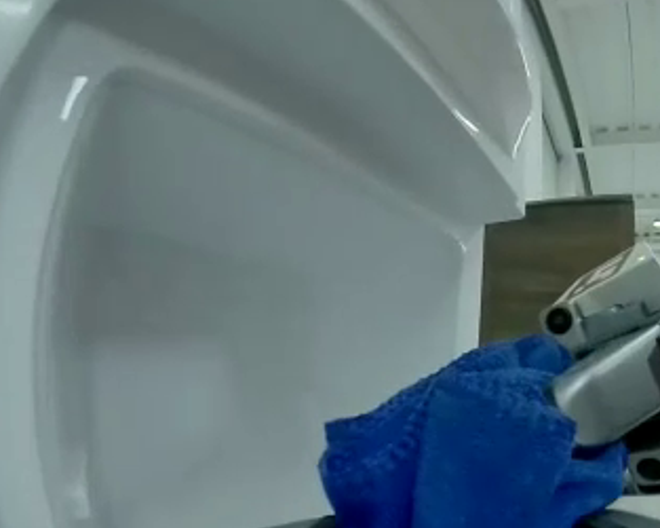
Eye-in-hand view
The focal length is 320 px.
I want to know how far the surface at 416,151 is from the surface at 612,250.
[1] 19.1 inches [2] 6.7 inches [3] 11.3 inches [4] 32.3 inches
[4]

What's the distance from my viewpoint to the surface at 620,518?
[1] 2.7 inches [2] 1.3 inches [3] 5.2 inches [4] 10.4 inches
[2]

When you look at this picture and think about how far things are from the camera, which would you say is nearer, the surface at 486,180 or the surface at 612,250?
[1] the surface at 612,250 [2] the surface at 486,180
[2]

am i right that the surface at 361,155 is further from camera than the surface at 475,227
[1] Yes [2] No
[2]

